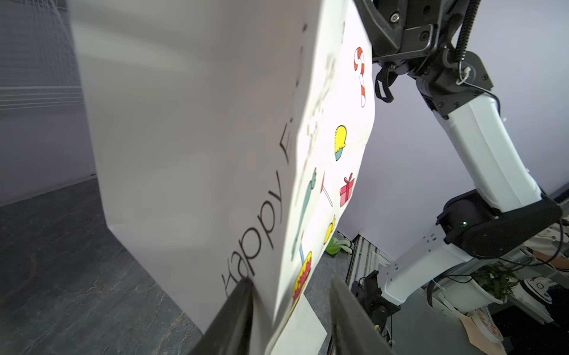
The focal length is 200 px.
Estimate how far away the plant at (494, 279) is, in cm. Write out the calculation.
Physical span ≈ 9.6 cm
Edge pixels: (486, 291), (505, 267)
Span in pixels = √((505 − 486)² + (291 − 267)²) = 31 px
Depth = focal length × physical span / span in pixels = 200 × 9.6 / 31 = 61.9 cm
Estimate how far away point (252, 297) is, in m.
0.087
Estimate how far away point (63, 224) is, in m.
0.419
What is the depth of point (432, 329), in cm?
62.1
